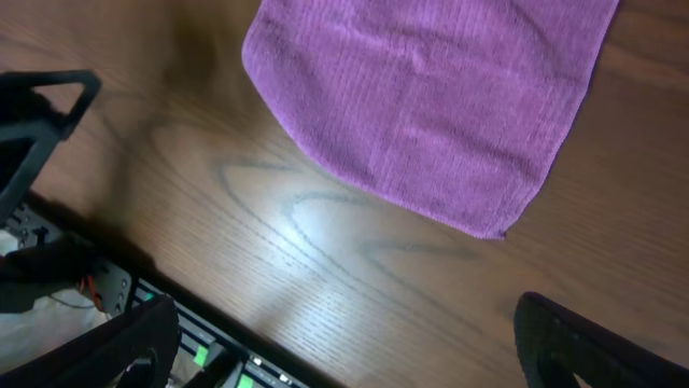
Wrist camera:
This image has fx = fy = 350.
range the surface at 560,317 to the surface at 236,53 (mm):
383
depth to the surface at 236,53 (mm):
375
depth of the surface at 235,136 (mm):
387
depth of the surface at 153,37 (mm):
405
the surface at 153,37 / the surface at 295,277 distance (mm):
323
the surface at 621,327 depth estimate (mm):
293
the surface at 215,183 observed depth (mm):
403
